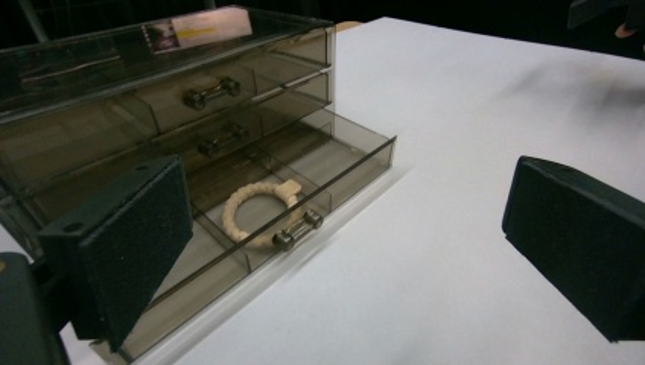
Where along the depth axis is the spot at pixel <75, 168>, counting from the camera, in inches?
6.5 in
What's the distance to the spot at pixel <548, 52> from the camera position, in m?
0.510 m
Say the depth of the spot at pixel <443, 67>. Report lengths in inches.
18.5 in
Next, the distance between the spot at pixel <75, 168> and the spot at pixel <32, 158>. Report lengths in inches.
0.7 in
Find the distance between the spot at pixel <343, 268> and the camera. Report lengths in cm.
20.4 cm
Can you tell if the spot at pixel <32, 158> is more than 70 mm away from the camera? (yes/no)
yes
